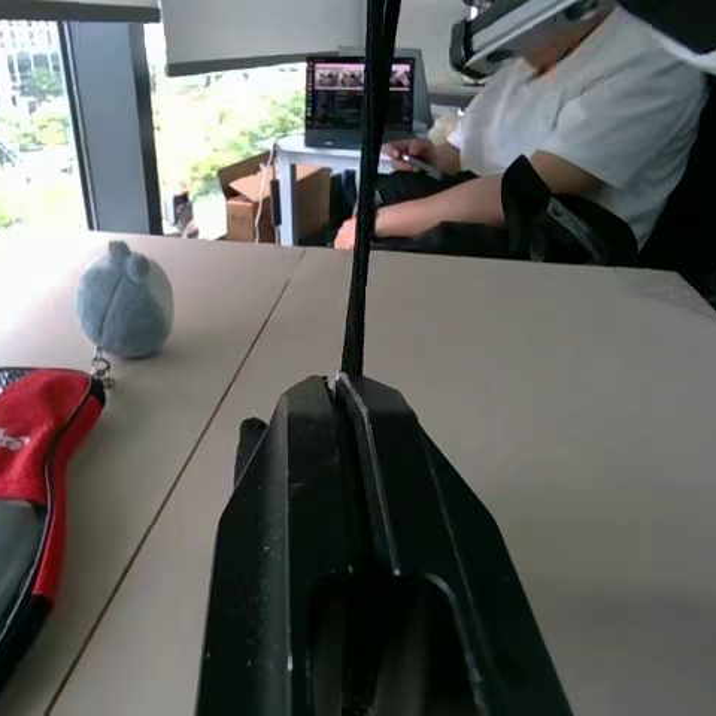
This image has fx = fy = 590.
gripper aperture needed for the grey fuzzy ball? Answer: 6.9 cm
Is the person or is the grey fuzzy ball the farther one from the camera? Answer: the person
